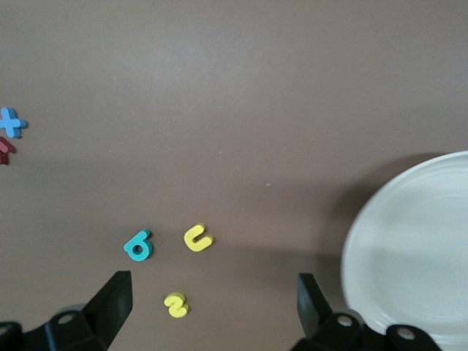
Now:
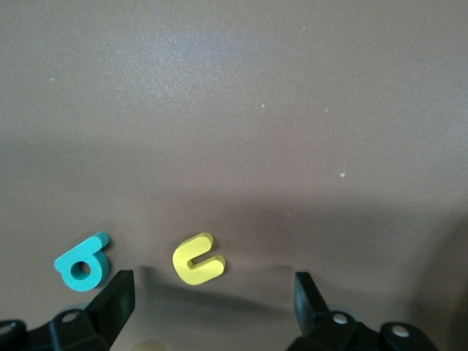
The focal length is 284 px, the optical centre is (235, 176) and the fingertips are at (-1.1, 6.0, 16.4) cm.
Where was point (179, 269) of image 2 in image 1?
[188, 243]
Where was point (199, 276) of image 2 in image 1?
[199, 246]
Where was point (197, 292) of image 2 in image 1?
[200, 255]
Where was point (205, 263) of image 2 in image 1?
[201, 239]
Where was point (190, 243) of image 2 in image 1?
[192, 229]
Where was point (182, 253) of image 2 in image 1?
[188, 235]
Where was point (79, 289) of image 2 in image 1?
[138, 260]
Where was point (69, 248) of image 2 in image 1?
[130, 238]
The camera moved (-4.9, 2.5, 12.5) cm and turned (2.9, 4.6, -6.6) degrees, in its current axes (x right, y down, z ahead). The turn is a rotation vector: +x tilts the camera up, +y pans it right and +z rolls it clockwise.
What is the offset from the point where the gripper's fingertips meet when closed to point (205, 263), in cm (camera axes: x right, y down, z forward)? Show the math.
Match in image 1: (201, 239)
Lens distortion: small
Without the rotation = (201, 239) rotated by (-2.9, -4.6, 6.6) degrees = (169, 249)
Shift in x = 169 - 205 = -36 px
Pixels from centre = 169 - 235 = -66 px
Depth = (focal length * move right - pixels from centre * move ahead) / shift = (284 * (-4.9) - (-66) * 12.5) / (-36) = (-1391.6 - (-825)) / (-36) = -566.6 / (-36) = 15.7 cm
Right of the camera = (x - centre x) * depth / focal length = (205 - 235) * 15.7 / 284 = -1.7 cm
Down from the camera = (y - centre y) * depth / focal length = (263 - 176) * 15.7 / 284 = 4.8 cm
Offset = (right, down, depth) - fingertips = (-1.7, 4.8, 15.7) - (-1.1, 6.0, 16.4) = (-0.6, -1.2, -0.7) cm
If I closed now, would that point be between the fingertips? maybe
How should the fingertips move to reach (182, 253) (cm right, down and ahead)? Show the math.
Match in image 1: (188, 235)
Lens distortion: small
Without the rotation = (188, 235) rotated by (-2.9, -4.6, 6.6) degrees = (156, 244)
Shift in x = 156 - 182 = -26 px
Pixels from centre = 156 - 235 = -79 px
Depth = (focal length * move right - pixels from centre * move ahead) / shift = (284 * (-4.9) - (-79) * 12.5) / (-26) = (-1391.6 - (-987.5)) / (-26) = -404.1 / (-26) = 15.5 cm
Right of the camera = (x - centre x) * depth / focal length = (182 - 235) * 15.5 / 284 = -2.9 cm
Down from the camera = (y - centre y) * depth / focal length = (253 - 176) * 15.5 / 284 = 4.2 cm
Offset = (right, down, depth) - fingertips = (-2.9, 4.2, 15.5) - (-1.1, 6.0, 16.4) = (-1.8, -1.8, -0.9) cm
If I closed now, would that point be between the fingertips? no
